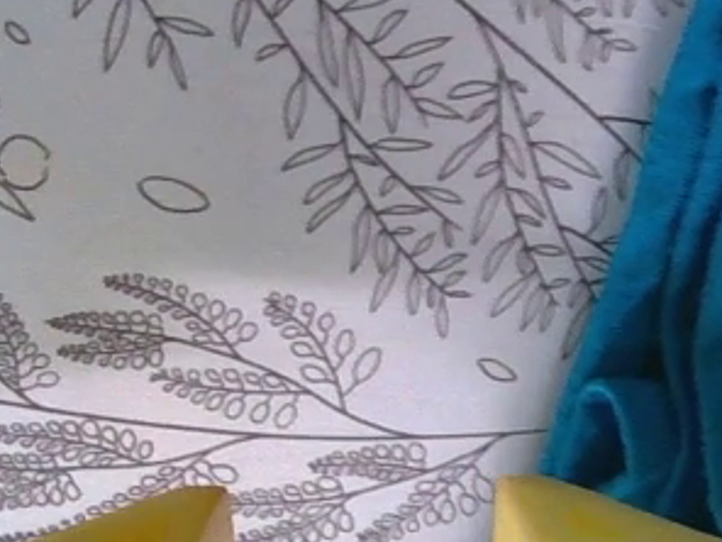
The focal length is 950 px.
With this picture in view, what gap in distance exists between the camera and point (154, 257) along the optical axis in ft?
0.36

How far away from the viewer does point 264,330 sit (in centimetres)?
11.5

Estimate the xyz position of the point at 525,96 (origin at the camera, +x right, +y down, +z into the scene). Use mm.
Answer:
(19, -21, 112)

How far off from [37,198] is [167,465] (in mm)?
37

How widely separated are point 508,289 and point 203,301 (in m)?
0.04

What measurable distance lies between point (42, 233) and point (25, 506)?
3.5cm

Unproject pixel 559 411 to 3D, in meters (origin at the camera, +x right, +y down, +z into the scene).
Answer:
(0.026, 0.018, 0.126)

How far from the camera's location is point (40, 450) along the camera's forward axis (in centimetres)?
11.4

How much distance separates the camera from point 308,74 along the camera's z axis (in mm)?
105

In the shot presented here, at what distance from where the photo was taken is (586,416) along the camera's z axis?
124 millimetres

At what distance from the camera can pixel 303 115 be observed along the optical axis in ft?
0.35

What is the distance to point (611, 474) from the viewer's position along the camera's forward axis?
4.92 inches

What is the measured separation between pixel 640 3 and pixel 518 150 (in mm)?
22

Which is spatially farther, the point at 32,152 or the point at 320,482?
the point at 320,482

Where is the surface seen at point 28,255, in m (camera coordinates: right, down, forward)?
(-0.037, -0.002, 0.105)

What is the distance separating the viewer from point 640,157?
0.386ft

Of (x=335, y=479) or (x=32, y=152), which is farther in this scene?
(x=335, y=479)

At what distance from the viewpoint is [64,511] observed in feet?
0.39

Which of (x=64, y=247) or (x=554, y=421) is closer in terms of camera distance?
(x=64, y=247)
